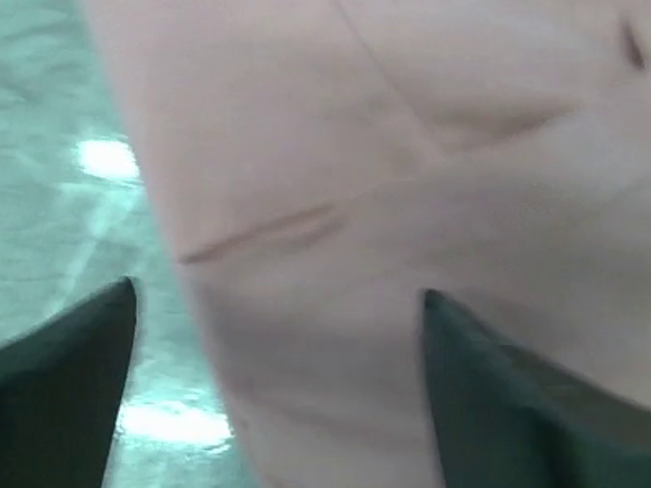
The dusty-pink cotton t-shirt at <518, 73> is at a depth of 20.6 centimetres.
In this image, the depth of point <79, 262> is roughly 21.0 centimetres.
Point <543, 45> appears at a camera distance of 20.6 centimetres.
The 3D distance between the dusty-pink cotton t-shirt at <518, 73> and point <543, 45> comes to 1.2 centimetres.
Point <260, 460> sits 21.2 centimetres from the camera.
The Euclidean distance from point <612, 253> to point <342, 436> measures 10.3 centimetres.
